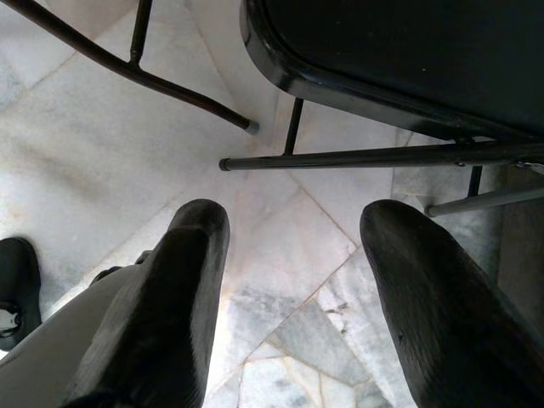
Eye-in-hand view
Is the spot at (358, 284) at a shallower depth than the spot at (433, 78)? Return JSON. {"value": false}
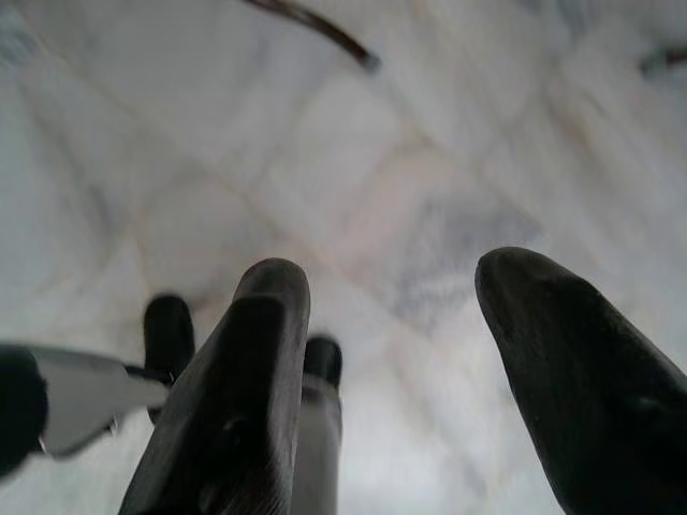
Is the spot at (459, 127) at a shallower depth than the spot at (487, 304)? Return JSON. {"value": false}
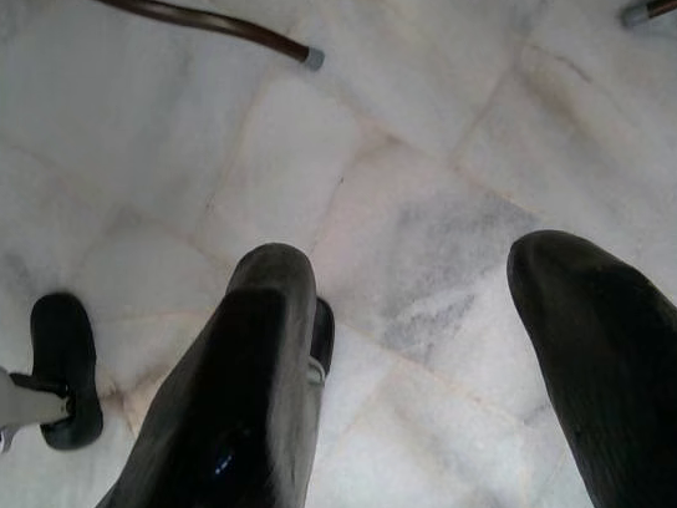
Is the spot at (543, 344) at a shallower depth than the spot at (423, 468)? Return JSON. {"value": true}
